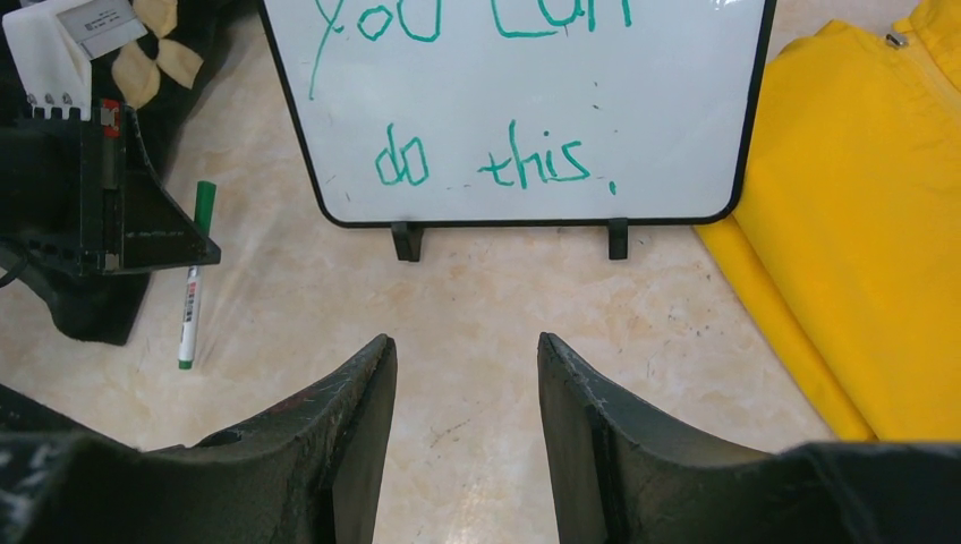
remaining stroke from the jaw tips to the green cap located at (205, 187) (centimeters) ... 20
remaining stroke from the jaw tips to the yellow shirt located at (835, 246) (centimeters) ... 13
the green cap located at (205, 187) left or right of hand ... left
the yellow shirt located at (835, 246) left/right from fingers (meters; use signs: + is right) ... 0.22
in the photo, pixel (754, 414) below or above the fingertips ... below
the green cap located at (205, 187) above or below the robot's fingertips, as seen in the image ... above
